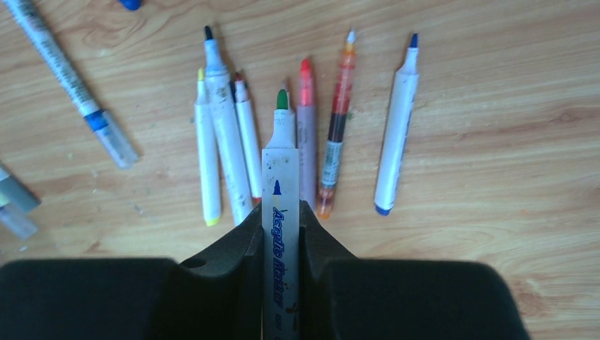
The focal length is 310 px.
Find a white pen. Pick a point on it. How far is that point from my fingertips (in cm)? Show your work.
Where the fingertips would meet: at (284, 208), depth ≈ 14.9 cm
White pen: at (217, 74), depth ≈ 17.5 cm
Ahead = object depth − fingertip depth = 17.5 − 14.9 = 2.6 cm
Right of the fingertips ≈ -4.0 cm
Down from the fingertips ≈ -7.4 cm
Straight-line distance = √(ahead² + right² + down²) = √(2.6² + (-4.0)² + (-7.4)²) = 8.8 cm
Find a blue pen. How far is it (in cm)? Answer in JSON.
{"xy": [102, 125], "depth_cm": 20.4}
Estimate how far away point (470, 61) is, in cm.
16.7
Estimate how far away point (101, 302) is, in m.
0.031
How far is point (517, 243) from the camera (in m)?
0.213
